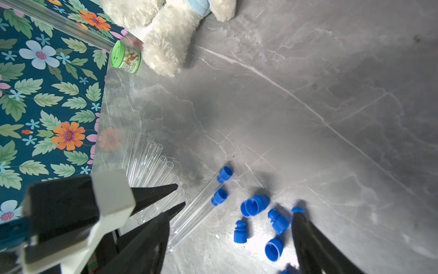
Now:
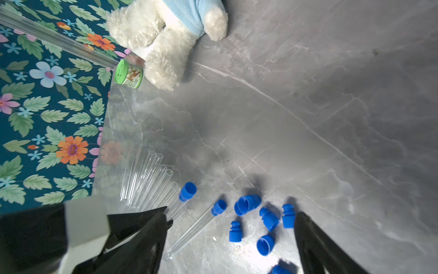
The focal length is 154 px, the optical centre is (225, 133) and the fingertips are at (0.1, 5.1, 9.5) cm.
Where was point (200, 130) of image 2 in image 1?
[203, 121]
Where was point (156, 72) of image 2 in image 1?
[155, 55]
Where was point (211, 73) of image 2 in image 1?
[216, 59]
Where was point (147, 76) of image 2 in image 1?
[145, 59]
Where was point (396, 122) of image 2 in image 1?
[436, 123]
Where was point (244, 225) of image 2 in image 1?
[249, 225]
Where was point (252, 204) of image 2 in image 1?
[261, 206]
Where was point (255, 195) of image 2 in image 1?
[264, 195]
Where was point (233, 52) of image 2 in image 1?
[242, 35]
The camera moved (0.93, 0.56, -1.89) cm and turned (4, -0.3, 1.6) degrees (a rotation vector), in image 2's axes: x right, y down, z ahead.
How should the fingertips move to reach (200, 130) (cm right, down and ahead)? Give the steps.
Same point in image 1: (203, 121)
Lens distortion: small
Without the rotation = (203, 121) rotated by (-4, 0.3, -1.6) degrees = (204, 132)
Parallax in x = 204 − 200 = 4 px, too small to triangulate
Estimated depth ≈ 27.4 cm
Right of the camera = (x − centre x) × depth / focal length = (200 − 225) × 27.4 / 154 = -4.4 cm
Down from the camera = (y − centre y) × depth / focal length = (130 − 133) × 27.4 / 154 = -0.5 cm
Offset = (right, down, depth) − fingertips = (-4.4, -0.5, 27.4) − (0.1, 5.1, 9.5) = (-4.5, -5.6, 17.9) cm
Between the fingers? no
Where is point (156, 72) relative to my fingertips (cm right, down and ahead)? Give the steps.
Same point in image 1: (155, 55)
Lens distortion: small
Without the rotation = (155, 55) rotated by (-4, 0.3, -1.6) degrees = (156, 70)
Parallax in y = 70 − 72 = -2 px, too small to triangulate
Estimated depth ≈ 26.3 cm
Right of the camera ≈ -12.0 cm
Down from the camera ≈ -9.9 cm
Offset = (right, down, depth) − fingertips = (-12.0, -9.9, 26.3) − (0.1, 5.1, 9.5) = (-12.1, -15.0, 16.8) cm
Between the fingers? no
